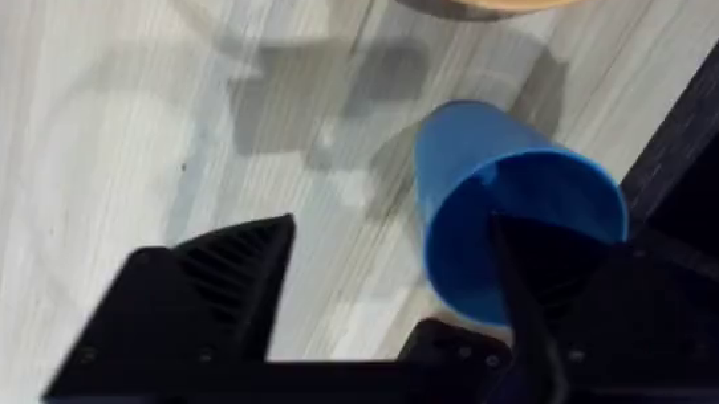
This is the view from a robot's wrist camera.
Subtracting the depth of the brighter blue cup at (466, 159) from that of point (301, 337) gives fifteen centimetres.
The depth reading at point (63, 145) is twenty-five centimetres.
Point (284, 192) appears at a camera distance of twenty-seven centimetres.
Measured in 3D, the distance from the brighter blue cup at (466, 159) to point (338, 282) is sixteen centimetres.
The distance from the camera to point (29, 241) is twenty-eight centimetres.
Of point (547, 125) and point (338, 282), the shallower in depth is point (547, 125).
